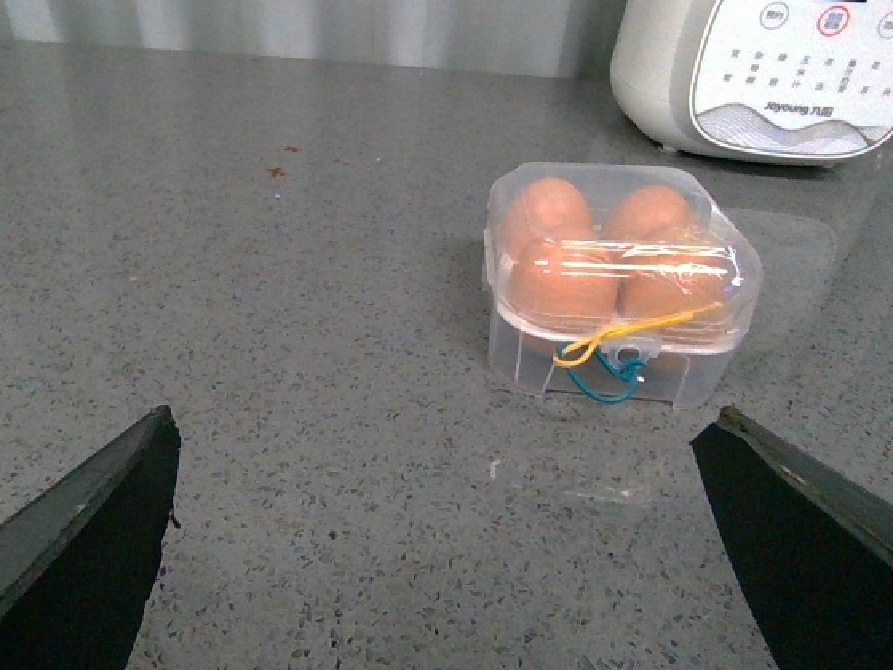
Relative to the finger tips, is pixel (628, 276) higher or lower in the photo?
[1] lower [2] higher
2
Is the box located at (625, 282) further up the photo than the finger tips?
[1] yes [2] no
1
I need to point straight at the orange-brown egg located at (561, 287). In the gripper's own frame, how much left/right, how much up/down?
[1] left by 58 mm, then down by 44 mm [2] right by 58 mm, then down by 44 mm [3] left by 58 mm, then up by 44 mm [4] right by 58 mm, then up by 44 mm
2
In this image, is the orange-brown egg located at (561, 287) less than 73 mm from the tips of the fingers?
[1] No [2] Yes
1
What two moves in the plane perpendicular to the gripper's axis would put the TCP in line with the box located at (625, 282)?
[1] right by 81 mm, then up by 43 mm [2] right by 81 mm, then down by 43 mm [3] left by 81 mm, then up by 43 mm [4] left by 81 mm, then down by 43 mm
2
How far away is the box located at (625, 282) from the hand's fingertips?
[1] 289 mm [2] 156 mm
2
